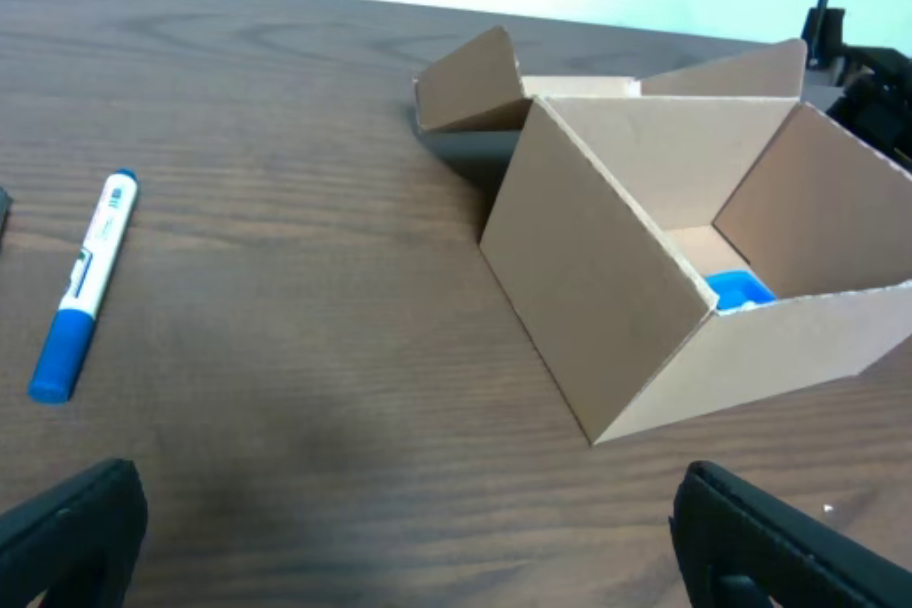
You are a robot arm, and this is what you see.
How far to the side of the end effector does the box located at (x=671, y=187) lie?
0.172m to the right
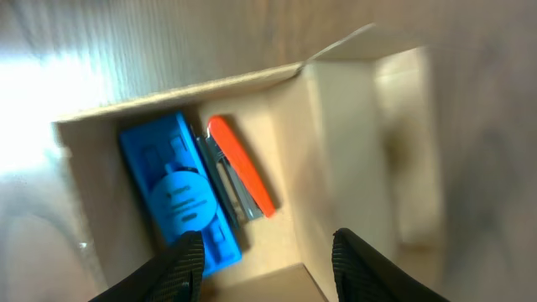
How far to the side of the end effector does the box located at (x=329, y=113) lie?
0.040m to the right
